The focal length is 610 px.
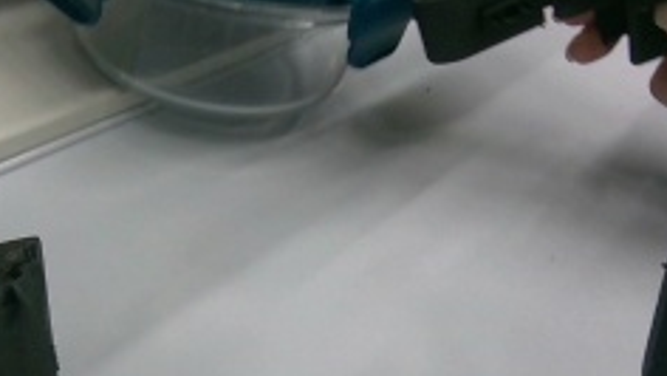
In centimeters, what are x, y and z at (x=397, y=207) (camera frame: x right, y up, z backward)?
(2.6, -0.9, -26.0)

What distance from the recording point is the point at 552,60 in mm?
404

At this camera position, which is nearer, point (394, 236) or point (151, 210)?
point (151, 210)

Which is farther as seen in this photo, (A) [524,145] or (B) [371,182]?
(A) [524,145]

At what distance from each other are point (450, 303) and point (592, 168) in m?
0.141

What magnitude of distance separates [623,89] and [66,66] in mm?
329

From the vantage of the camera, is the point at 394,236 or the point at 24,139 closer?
the point at 24,139

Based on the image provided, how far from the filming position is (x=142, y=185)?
22.9cm

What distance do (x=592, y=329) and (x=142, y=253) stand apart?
172 mm

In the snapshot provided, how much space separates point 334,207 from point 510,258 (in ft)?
0.248

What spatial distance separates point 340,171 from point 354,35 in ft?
0.233

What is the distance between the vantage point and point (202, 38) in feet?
0.707

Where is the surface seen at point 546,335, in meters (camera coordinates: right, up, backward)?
(0.079, -0.055, -0.230)

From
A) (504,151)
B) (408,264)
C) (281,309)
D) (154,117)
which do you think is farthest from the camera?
(504,151)

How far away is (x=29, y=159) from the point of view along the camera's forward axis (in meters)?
0.219

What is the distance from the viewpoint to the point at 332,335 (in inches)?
8.00

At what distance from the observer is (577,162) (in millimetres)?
324

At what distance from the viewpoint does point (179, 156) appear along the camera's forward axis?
0.808 feet

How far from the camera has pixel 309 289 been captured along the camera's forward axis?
0.214 m

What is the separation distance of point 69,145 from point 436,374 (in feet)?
0.529

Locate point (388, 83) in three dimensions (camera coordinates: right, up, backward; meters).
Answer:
(0.028, 0.054, -0.331)

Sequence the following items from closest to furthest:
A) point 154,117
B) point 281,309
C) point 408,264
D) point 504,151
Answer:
point 281,309
point 408,264
point 154,117
point 504,151

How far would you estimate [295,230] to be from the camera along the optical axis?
234 millimetres
